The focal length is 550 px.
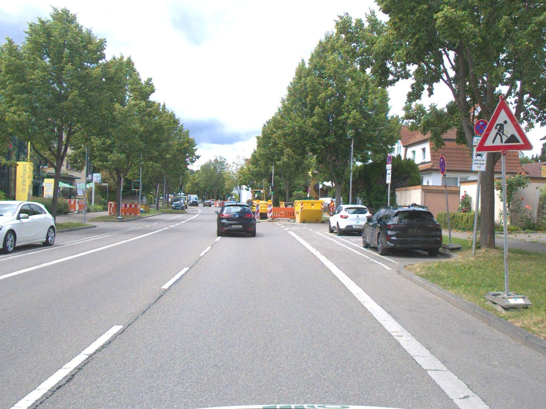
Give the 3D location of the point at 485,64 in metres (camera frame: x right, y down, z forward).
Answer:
(5.18, -3.26, 13.39)

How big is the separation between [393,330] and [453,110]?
1363 centimetres

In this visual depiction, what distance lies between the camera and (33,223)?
1691 centimetres

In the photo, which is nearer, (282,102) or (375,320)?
(375,320)

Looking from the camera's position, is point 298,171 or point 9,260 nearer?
point 9,260

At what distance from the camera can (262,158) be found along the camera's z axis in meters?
71.1

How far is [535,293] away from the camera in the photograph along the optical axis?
30.2ft

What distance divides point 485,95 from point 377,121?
79.0 feet

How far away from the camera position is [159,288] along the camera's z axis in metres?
9.81

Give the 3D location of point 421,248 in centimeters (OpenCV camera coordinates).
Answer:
(446, 125, 1646)

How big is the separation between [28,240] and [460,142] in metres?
14.7

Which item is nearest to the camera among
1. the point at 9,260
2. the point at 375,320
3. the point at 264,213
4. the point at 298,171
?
the point at 375,320

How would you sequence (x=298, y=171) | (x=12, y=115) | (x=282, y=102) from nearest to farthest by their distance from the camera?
(x=12, y=115), (x=282, y=102), (x=298, y=171)

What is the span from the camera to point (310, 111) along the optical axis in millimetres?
42161

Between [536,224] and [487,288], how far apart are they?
17.7 metres

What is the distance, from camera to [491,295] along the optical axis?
27.2 ft

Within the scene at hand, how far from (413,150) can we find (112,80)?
1318 inches

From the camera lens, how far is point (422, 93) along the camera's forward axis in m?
18.6

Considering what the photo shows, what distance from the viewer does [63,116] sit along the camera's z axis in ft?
87.0

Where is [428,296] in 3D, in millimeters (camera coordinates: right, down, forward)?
(2612, 1481, 9261)

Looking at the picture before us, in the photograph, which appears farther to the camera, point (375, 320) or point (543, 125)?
point (543, 125)

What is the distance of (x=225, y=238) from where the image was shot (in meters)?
23.2

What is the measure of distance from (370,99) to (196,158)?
29.2 meters
